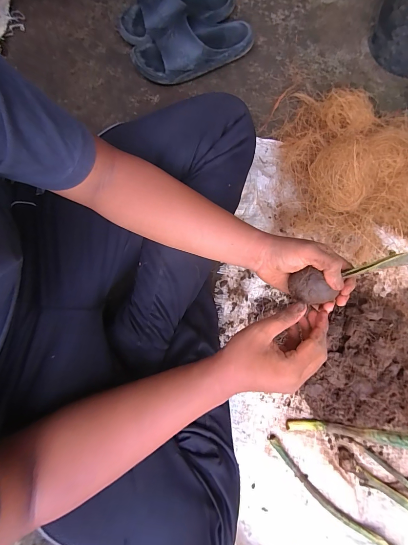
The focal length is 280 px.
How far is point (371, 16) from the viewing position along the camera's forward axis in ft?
2.057

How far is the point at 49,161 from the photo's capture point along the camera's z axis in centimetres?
28.9

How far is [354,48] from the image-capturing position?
62.9 cm

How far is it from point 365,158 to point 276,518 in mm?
664

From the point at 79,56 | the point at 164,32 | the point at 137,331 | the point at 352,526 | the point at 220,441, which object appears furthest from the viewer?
the point at 79,56

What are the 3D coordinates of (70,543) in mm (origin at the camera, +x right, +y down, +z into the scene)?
(-170, 343, 428)

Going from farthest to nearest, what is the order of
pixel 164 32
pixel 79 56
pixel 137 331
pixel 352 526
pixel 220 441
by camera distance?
pixel 79 56 > pixel 164 32 > pixel 352 526 > pixel 137 331 > pixel 220 441

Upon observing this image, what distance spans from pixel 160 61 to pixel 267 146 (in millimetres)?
334

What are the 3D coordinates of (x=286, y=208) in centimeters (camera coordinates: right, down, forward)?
(18.7, -15.1, 58.9)

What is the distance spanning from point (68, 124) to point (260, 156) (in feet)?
1.472

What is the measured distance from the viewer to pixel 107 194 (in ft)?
1.205

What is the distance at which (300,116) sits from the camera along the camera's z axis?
571mm

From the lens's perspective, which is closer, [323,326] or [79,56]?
[323,326]

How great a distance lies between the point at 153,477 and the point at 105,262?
0.309 m

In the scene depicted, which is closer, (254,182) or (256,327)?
(256,327)

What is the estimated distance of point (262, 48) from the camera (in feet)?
2.110

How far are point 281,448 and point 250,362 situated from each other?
0.322 meters

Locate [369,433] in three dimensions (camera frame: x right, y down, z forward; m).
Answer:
(0.311, 0.288, 0.541)

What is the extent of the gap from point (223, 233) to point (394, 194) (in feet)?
1.288

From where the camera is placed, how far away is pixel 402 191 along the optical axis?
0.505m

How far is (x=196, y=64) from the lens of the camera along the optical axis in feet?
1.971

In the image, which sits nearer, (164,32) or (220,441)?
(220,441)

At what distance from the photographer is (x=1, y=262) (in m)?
0.307
